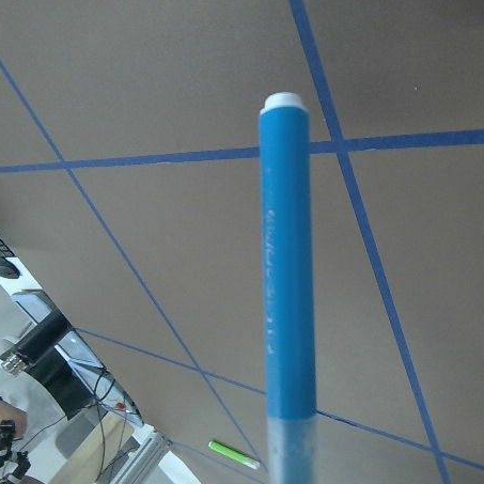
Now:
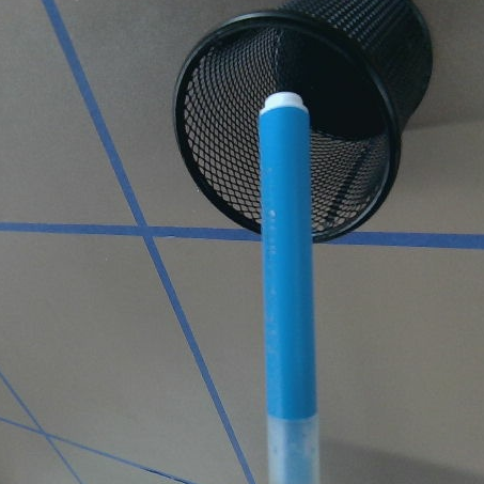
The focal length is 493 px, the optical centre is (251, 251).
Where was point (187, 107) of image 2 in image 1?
out of view
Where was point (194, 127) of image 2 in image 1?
out of view
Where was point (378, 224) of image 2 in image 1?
out of view
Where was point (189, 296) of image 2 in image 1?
[384, 218]
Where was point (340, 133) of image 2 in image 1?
out of view
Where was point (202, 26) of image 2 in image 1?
out of view
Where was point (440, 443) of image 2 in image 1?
out of view
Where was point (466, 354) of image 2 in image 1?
out of view
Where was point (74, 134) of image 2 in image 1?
[269, 40]
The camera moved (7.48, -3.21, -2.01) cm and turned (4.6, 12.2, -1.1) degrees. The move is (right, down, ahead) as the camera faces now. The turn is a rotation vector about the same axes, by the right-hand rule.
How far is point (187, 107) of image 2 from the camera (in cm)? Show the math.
Match in image 1: out of view, so can't triangulate
Depth ≈ 20.0 cm
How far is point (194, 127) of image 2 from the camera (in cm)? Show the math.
Match in image 1: out of view, so can't triangulate
Depth ≈ 21.0 cm
